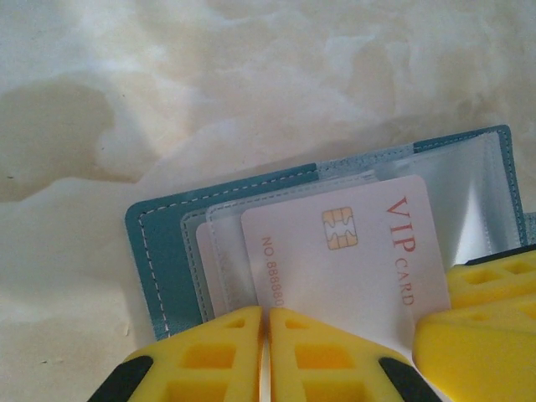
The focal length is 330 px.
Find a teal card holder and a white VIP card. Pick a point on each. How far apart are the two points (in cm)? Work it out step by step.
Teal card holder: pixel (163, 250), depth ≈ 9.0 cm
White VIP card: pixel (353, 250), depth ≈ 9.7 cm
Difference across the image ≈ 5.4 cm
Depth difference = 9.7 - 9.0 = 0.7 cm
Straight-line distance = √(difference across the image² + depth difference²) = √(5.4² + 0.7²) = 5.4 cm
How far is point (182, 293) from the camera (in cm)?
9.2
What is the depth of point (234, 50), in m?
0.097
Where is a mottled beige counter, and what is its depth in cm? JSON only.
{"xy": [250, 67], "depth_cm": 9.9}
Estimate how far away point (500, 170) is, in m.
0.143
